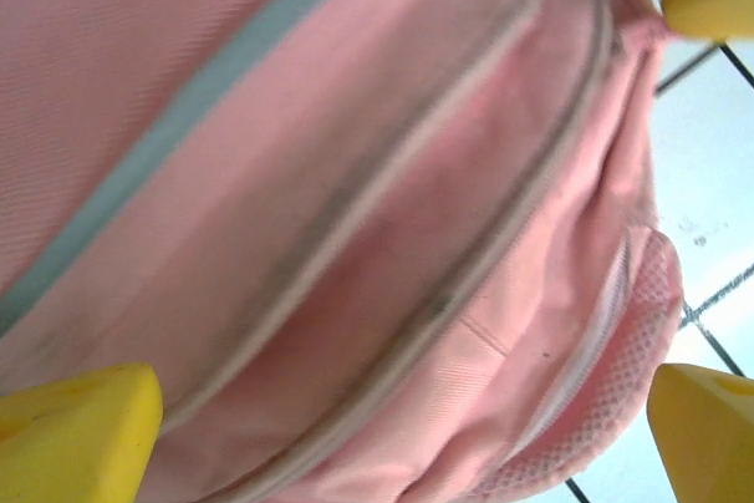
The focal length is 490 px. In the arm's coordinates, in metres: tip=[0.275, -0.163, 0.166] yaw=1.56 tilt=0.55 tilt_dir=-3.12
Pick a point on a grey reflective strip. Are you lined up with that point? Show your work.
Grey reflective strip: pixel (271, 23)
Spot straight below the gripper: (405, 350)
Offset right in the image ≈ -0.038 m
Offset up in the image ≈ 0.090 m
Image right, in the arm's axes = (cos(yaw), sin(yaw)) = (cos(1.56), sin(1.56)) = (0.011, 1.000)
Image up, in the arm's axes = (-sin(yaw), cos(yaw)) = (-1.000, 0.011)
Move = offset right · image right + offset up · image up = -0.038 · (0.011, 1.000) + 0.090 · (-1.000, 0.011) = (-0.090, -0.037) m
Target = tip + move = (0.275, -0.163) + (-0.090, -0.037) = (0.185, -0.200) m
Length of the move = √((-0.090)² + (-0.037)²) = 0.097 m
Lined up (within 0.02 m)? 0.097 ≥ 0.02, so no
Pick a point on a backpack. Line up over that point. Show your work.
Backpack: pixel (325, 153)
Spot straight below the gripper: (405, 350)
Offset right in the image ≈ -0.023 m
Offset up in the image ≈ 0.053 m
Image right, in the arm's axes = (cos(yaw), sin(yaw)) = (cos(1.56), sin(1.56)) = (0.011, 1.000)
Image up, in the arm's axes = (-sin(yaw), cos(yaw)) = (-1.000, 0.011)
Move = offset right · image right + offset up · image up = -0.023 · (0.011, 1.000) + 0.053 · (-1.000, 0.011) = (-0.053, -0.022) m
Target = tip + move = (0.275, -0.163) + (-0.053, -0.022) = (0.222, -0.185) m
Length of the move = √((-0.053)² + (-0.022)²) = 0.057 m
Lined up already (within 0.02 m)? 0.057 ≥ 0.02, so no
